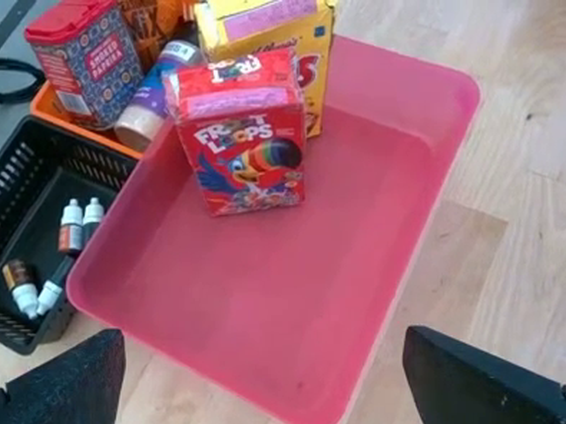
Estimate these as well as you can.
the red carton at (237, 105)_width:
7.0 cm
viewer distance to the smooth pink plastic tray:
34.4 cm
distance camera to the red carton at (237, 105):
24.8 cm
